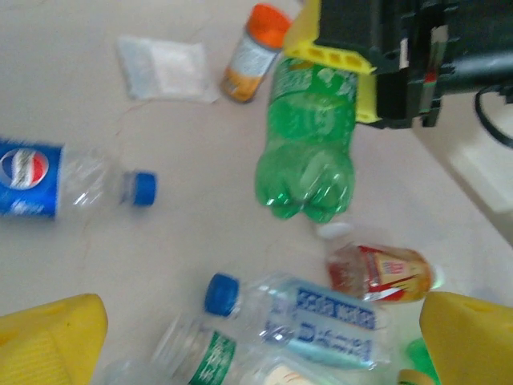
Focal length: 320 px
Input: Distance, please: fingertips to the orange-capped jar near [255, 52]. Report lengths in centimetres.
Output: 32.3
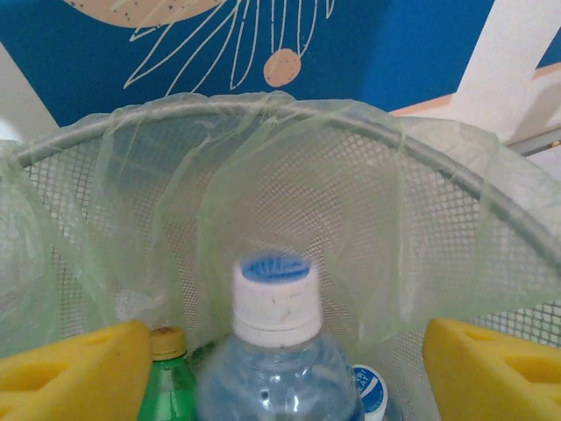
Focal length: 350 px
Input: Distance, please: fingertips to the round grey-green bin near [79, 202]. Report lengths in centimetres.
Output: 13.1
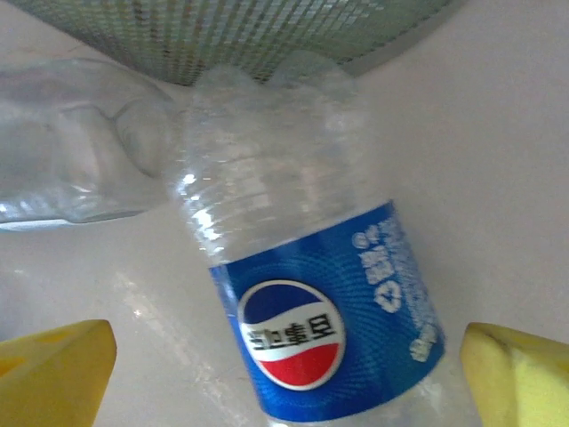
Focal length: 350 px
Input: Distance, please: fingertips to the plastic bottle near [320, 320]. Report lengths in centimetres.
Output: 2.1
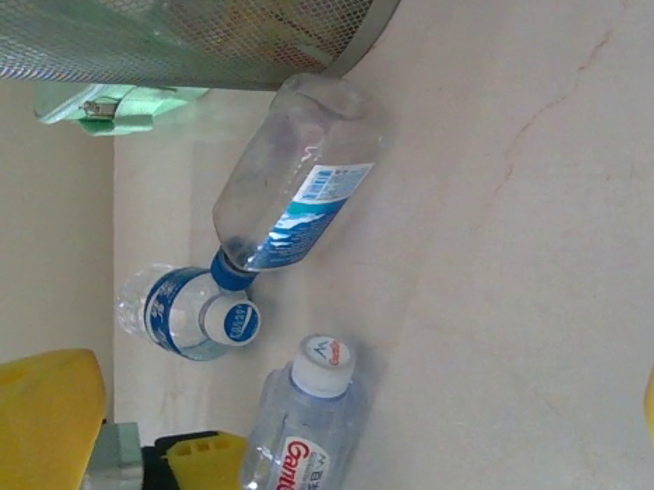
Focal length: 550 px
Input: Distance, please: fingertips to the longer blue-labelled bottle near [291, 189]. Report lengths in centimetres.
Output: 19.3
